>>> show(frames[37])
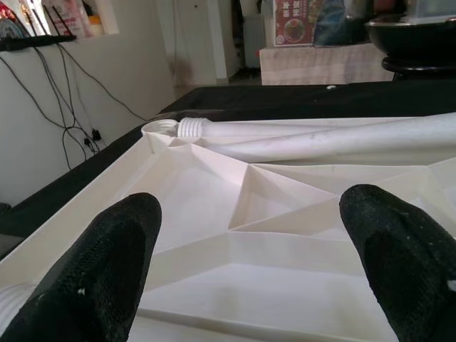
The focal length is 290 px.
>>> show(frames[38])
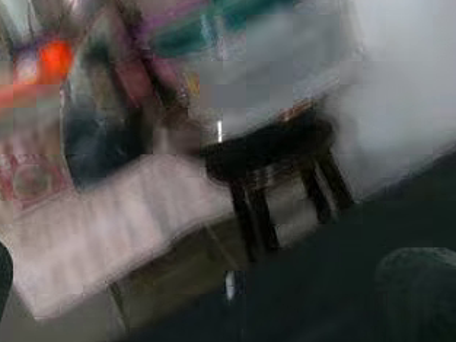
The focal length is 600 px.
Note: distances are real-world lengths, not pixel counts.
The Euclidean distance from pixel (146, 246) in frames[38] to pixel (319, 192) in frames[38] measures 0.412m.
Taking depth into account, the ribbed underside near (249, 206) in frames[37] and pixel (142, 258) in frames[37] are 0.188m apart.
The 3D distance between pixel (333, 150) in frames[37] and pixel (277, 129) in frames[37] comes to 0.085m.
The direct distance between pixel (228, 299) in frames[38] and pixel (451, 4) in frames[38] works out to 0.547m.
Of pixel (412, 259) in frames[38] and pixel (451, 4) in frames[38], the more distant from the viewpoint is pixel (451, 4) in frames[38].
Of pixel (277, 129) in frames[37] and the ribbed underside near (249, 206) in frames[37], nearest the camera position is the ribbed underside near (249, 206) in frames[37].
